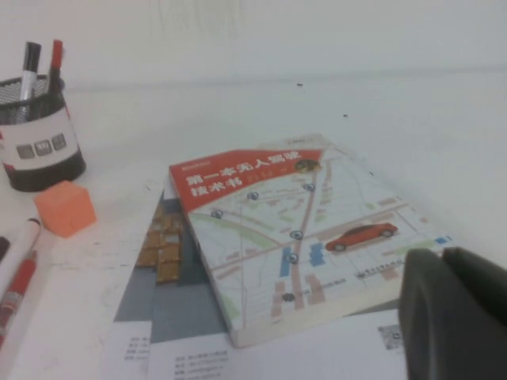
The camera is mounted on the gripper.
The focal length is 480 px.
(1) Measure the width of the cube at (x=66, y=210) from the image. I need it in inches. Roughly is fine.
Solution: 2 in
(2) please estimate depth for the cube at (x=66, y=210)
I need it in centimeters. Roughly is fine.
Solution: 44 cm
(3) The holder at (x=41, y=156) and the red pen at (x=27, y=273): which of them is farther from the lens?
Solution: the holder
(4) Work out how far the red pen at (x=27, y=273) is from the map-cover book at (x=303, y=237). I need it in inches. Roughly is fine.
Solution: 9 in
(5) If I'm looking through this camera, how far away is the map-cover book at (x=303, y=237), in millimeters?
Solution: 396 mm
